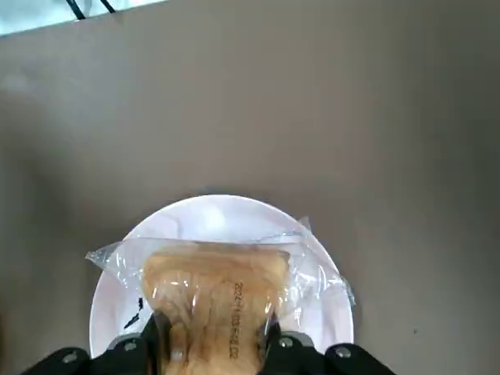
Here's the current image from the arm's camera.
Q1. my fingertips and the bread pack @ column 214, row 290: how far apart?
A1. 14 millimetres

